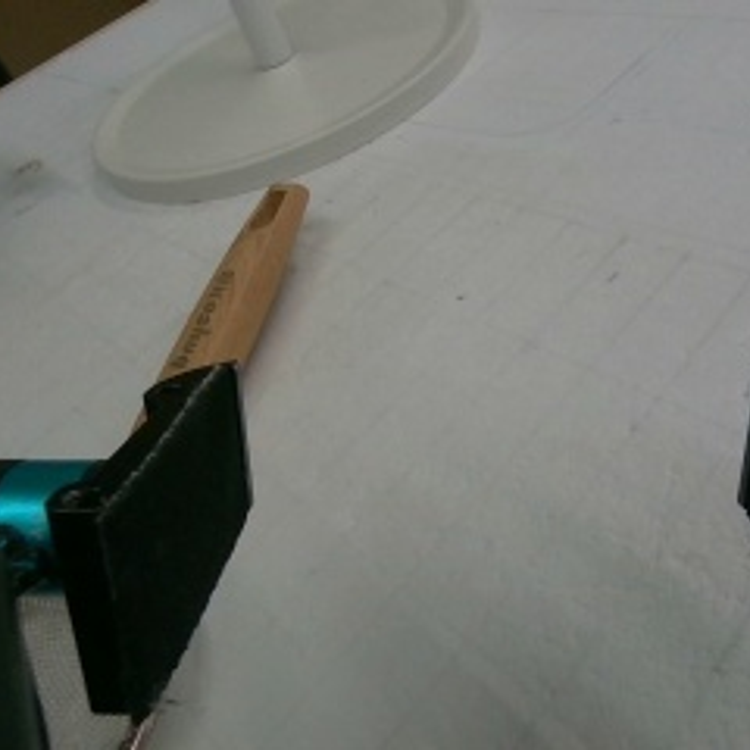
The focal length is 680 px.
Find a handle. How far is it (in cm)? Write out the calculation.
Position in the image: (232, 289)
Edge pixels: (212, 272), (273, 305)
Size in pixels = sqrt((273 - 212)**2 + (305 - 272)**2) = 69 px
Real size ~ 2.2 cm
Depth = focal length * real size / size in pixels = 680 * 2.2 / 69 = 21.7 cm
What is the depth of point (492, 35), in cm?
32.1
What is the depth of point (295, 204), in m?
0.235
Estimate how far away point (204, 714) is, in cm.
13.6
